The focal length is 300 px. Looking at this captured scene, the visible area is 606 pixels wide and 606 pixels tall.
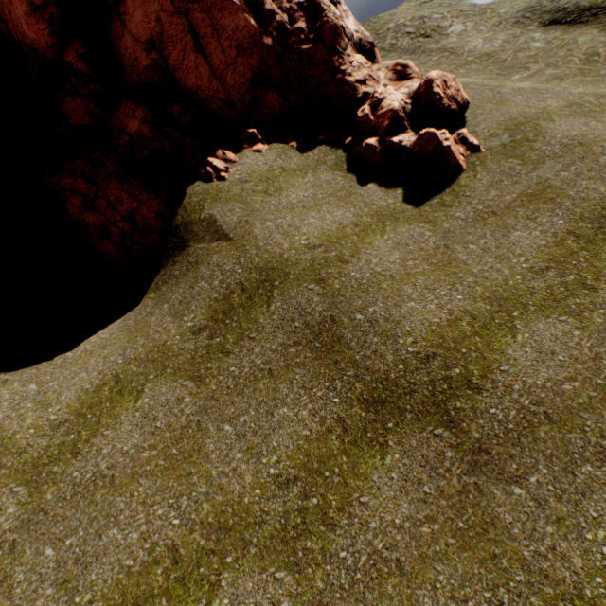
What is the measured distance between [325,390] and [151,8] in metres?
9.69

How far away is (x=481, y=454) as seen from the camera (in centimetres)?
446

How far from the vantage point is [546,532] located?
3936 mm

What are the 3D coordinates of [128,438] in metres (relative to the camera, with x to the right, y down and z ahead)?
(-3.01, 2.34, 5.21)

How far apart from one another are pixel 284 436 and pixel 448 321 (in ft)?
11.4

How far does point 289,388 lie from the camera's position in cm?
536

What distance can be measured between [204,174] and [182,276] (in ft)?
10.3

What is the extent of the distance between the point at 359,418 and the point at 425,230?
436 centimetres

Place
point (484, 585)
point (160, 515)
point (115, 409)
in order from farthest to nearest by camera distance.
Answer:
point (115, 409)
point (160, 515)
point (484, 585)

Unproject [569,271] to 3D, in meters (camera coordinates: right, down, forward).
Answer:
(5.03, -0.60, 5.72)

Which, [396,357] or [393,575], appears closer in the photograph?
[393,575]

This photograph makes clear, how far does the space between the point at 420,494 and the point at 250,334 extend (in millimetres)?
3822

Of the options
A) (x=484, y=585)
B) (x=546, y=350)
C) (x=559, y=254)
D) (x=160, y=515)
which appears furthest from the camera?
(x=559, y=254)

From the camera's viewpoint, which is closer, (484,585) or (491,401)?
(484,585)

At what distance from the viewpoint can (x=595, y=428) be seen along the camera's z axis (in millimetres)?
4355

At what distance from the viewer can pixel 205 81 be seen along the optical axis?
8.59 meters

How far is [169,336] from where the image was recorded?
627 centimetres

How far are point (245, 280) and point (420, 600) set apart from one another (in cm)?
566

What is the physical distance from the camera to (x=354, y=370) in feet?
17.5

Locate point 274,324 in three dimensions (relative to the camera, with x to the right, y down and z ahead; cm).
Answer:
(-57, 42, 595)

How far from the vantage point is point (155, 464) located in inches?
195

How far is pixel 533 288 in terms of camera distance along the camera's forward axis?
222 inches

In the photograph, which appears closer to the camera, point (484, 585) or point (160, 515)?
point (484, 585)
